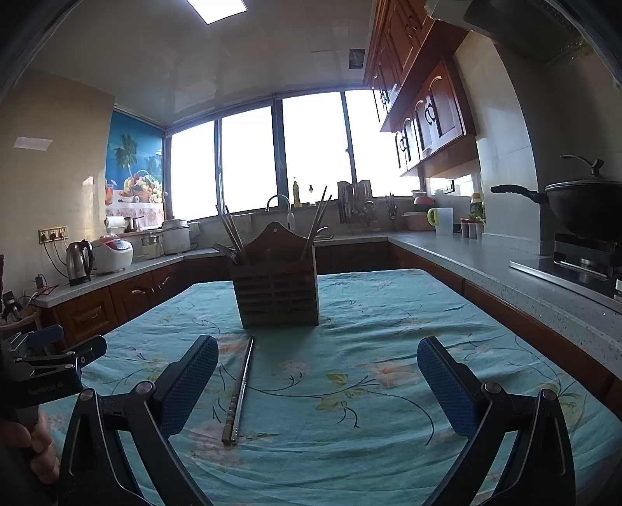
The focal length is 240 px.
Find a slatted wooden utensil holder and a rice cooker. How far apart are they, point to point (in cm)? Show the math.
Slatted wooden utensil holder: pixel (275, 289), depth ~ 40.3 cm
Rice cooker: pixel (113, 253), depth ~ 99.8 cm
Difference in the image plane ~ 109.0 cm
Depth difference = 99.8 - 40.3 = 59.5 cm
Straight-line distance = sqrt(difference in the image plane**2 + depth difference**2) = sqrt(109.0**2 + 59.5**2) = 124.2 cm
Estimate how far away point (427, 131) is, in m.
1.13
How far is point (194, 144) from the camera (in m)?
2.13
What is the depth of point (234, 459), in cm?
14.1
